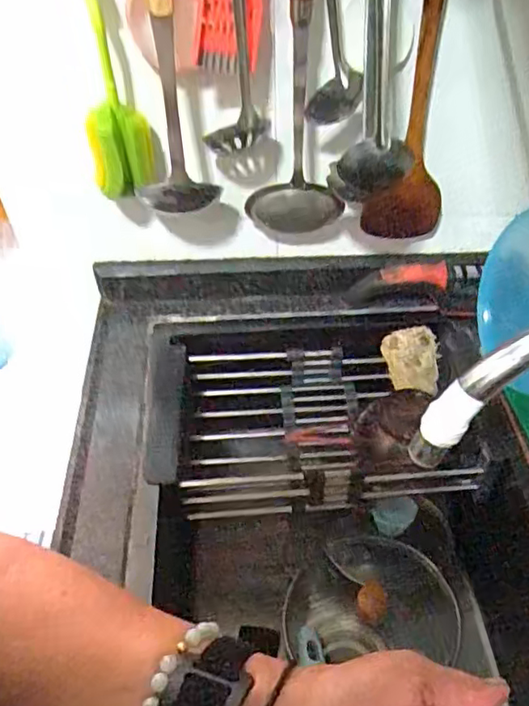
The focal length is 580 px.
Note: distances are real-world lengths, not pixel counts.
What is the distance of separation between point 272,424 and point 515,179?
0.430 metres

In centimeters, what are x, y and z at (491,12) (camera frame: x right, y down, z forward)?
(21.7, -32.0, 55.8)

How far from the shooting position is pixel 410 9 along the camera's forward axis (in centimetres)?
53.4

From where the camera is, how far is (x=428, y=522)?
2.184 ft

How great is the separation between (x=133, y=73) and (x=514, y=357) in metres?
0.486

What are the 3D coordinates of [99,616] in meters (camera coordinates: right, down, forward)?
(-0.081, 0.132, 0.294)

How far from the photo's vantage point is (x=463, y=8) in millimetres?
547

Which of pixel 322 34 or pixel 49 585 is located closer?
pixel 49 585

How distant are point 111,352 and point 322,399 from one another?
0.875 ft

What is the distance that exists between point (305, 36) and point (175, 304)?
352mm

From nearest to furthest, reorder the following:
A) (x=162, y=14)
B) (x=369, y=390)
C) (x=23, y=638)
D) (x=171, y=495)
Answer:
(x=23, y=638), (x=162, y=14), (x=171, y=495), (x=369, y=390)

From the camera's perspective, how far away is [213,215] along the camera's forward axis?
710 mm

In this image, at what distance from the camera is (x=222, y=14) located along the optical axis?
56.4 centimetres

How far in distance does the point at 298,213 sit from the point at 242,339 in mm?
171

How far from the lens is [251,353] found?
0.742 meters

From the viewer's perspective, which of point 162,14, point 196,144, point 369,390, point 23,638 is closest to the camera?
point 23,638

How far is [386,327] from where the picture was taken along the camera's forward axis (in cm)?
75.6

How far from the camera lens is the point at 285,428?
0.747m

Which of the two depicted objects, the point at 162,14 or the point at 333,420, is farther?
the point at 333,420

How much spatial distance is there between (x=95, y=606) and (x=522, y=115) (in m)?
0.646

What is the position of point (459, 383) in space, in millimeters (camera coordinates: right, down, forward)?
(118, 19, 342)

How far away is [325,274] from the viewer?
2.497 feet
